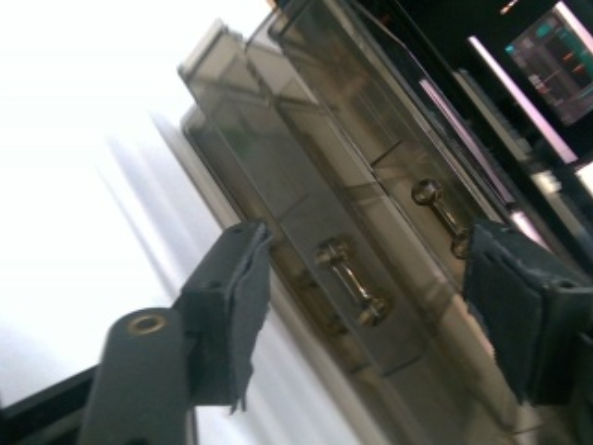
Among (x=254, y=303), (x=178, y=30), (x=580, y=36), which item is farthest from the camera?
(x=580, y=36)

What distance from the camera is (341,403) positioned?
18.1 centimetres

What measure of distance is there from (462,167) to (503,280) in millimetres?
81

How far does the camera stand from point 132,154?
182mm

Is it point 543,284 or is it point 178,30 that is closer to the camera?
point 543,284

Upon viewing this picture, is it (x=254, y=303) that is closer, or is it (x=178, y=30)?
(x=254, y=303)

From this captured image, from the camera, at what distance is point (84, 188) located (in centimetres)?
15.5

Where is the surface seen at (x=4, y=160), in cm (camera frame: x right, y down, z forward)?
(-9.5, -2.0, 14.1)

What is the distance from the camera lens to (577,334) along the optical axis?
2.42 inches

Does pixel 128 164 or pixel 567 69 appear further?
pixel 567 69

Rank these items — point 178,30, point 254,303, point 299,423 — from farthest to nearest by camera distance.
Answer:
point 178,30, point 299,423, point 254,303

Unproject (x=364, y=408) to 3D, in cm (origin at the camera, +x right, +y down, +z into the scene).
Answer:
(3.2, 8.8, 18.7)

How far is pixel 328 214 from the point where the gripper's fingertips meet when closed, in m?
0.054

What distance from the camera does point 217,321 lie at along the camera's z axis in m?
0.072

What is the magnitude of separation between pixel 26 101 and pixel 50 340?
3.74 inches

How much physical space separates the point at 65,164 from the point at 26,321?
0.207 ft

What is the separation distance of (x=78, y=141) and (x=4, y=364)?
0.089 m

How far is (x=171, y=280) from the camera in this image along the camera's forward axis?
15.7 centimetres

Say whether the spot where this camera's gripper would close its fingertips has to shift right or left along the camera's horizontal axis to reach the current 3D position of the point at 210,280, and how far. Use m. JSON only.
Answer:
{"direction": "left", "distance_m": 0.035}

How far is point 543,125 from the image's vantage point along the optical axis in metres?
1.742

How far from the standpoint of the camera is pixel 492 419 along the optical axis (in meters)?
0.139

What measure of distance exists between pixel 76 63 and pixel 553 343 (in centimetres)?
21.2

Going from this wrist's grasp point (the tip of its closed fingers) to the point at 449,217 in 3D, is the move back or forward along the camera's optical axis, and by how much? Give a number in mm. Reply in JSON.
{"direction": "forward", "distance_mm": 37}

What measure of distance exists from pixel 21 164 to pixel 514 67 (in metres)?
2.208

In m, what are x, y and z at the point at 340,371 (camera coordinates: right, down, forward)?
(0.021, 0.071, 0.190)

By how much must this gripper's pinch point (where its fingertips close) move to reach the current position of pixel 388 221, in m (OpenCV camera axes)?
(0.017, -0.007, 0.045)

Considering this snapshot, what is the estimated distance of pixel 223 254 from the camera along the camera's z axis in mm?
86
